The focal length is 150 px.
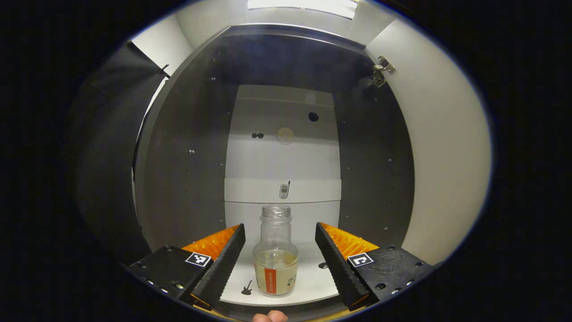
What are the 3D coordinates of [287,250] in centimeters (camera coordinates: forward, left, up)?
(13.6, -0.3, -11.5)

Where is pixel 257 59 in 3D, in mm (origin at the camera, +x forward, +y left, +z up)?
(267, 69, 292)

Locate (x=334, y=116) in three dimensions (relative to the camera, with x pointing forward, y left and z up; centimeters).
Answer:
(42.6, -16.1, 16.9)

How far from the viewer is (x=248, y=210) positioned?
0.344 m

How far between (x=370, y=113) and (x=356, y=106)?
6.3 centimetres

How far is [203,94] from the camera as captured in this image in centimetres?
18.6

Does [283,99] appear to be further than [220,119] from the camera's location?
Yes

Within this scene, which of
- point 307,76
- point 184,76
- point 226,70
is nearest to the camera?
point 184,76

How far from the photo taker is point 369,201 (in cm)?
25.9

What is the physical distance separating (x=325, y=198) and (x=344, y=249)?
300 millimetres

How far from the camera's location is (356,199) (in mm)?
307

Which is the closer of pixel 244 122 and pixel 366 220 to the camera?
pixel 366 220

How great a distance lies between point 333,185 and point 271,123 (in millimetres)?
265

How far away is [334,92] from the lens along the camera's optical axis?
41.7 centimetres

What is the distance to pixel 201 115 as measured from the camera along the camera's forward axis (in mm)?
196

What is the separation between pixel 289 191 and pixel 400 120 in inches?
12.36

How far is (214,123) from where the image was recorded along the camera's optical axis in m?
0.257

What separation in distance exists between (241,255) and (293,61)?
581 millimetres

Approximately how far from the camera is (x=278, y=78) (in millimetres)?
364

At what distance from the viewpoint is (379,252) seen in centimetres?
6.3

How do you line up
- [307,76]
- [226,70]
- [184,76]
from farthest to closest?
[307,76], [226,70], [184,76]

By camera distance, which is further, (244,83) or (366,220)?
(244,83)

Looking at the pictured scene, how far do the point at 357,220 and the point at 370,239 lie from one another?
7.2cm
